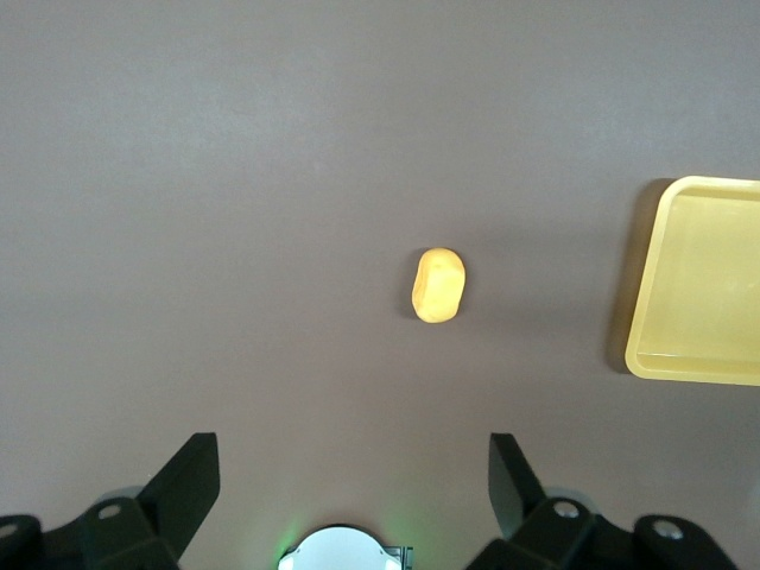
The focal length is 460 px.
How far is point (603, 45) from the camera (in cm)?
52.4
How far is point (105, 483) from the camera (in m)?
0.676
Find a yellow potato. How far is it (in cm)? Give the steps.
Pixel: (439, 284)
Edges: (429, 322), (447, 250)
Size in pixels = √((447 − 429)² + (322 − 250)²) = 74 px
True size ≈ 9.1 cm
Distance from the camera = focal length × true size / size in pixels = 460 × 9.1 / 74 = 56.6 cm
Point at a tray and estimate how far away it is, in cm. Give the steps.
Pixel: (695, 327)
Edges: (692, 380), (704, 177)
Size in pixels = √((704 − 692)² + (380 − 177)²) = 203 px
True size ≈ 26.4 cm
Distance from the camera = focal length × true size / size in pixels = 460 × 26.4 / 203 = 59.8 cm
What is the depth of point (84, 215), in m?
0.577
